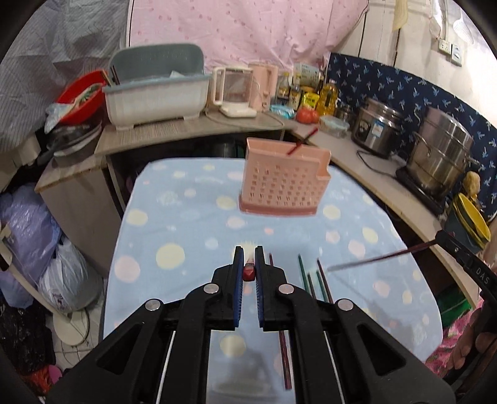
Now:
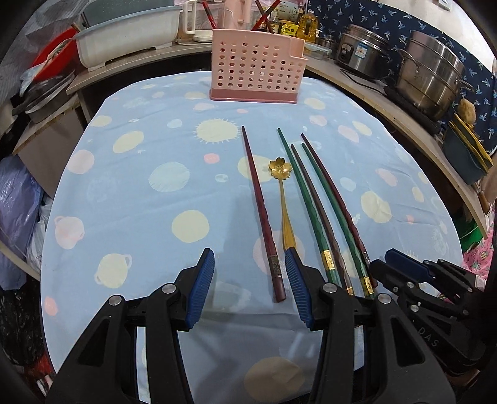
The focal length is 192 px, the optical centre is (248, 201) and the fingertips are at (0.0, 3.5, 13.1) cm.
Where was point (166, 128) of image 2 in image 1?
[204, 248]
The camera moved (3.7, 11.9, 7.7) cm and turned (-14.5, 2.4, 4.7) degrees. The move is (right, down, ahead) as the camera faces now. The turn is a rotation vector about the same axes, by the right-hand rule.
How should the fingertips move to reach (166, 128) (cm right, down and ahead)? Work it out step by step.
In image 1: (204, 248)
Lens distortion: too large to triangulate
Depth by eye ≈ 26.1 cm
Right of the camera ≈ -12.8 cm
Down from the camera ≈ -11.3 cm
Offset = (right, down, depth) - fingertips = (-12.8, -11.3, 26.1) - (0.0, 3.5, 13.1) = (-12.8, -14.8, 13.0) cm
Is that point where the fingertips would close? no
